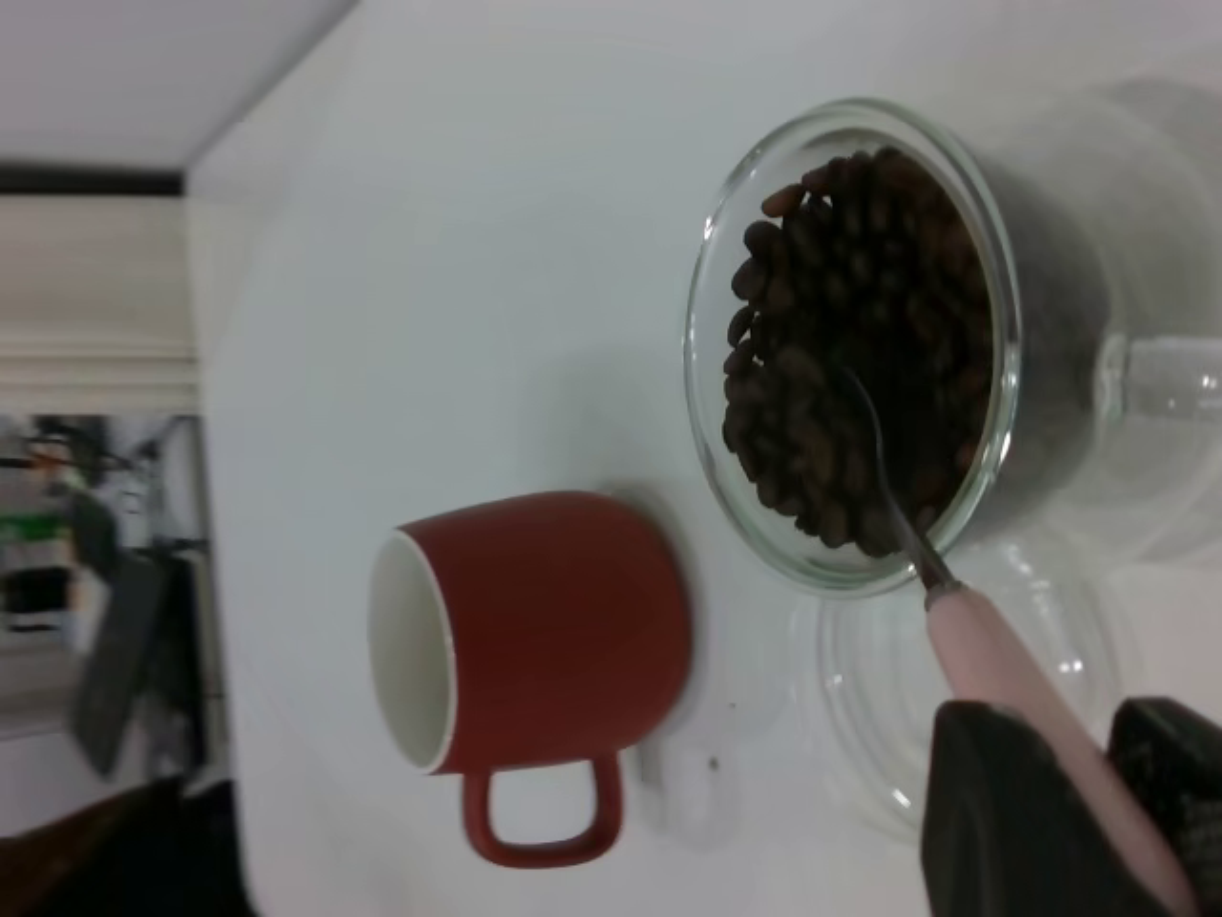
- To centre the pink handle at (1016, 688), which direction would be counterproductive to pan, right or left?
- Left.
- If a background remover erased everything farther away than the nearer of the pink handle and the red cup, would the pink handle be erased?
- No.
- If the camera's view of one object were obstructed by the other after lining them up, which would be getting obstructed, the red cup or the pink handle?
- The red cup.
- When the pink handle and the red cup are slid together sideways, which edge of the red cup makes contact, left or right?
- Right.
